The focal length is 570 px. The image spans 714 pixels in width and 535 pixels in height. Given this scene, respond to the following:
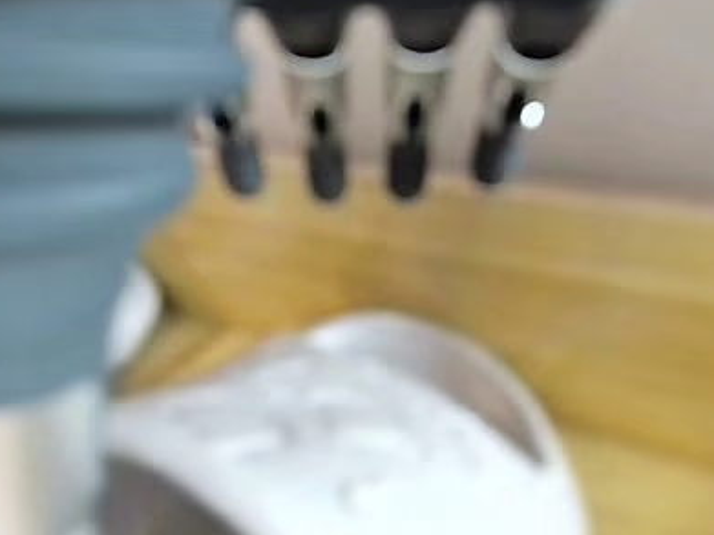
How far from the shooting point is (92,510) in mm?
83

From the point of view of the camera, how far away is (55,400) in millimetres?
68

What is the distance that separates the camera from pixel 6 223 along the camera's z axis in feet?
0.163

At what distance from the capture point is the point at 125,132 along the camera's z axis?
52 millimetres

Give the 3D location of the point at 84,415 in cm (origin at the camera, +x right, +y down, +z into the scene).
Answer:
(-3.4, 1.9, 7.3)

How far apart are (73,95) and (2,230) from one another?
14 mm

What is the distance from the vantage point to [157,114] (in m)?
0.053

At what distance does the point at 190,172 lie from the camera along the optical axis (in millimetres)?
60

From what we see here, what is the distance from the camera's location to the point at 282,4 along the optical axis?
0.268 feet

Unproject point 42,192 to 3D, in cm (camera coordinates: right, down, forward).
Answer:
(-2.7, -0.6, 5.0)

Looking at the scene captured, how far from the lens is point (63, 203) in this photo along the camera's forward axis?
0.051 metres

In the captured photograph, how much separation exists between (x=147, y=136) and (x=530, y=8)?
2.34 inches

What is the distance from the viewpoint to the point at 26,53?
4.4cm

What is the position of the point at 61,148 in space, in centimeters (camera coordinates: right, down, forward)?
(-2.5, -1.0, 4.9)
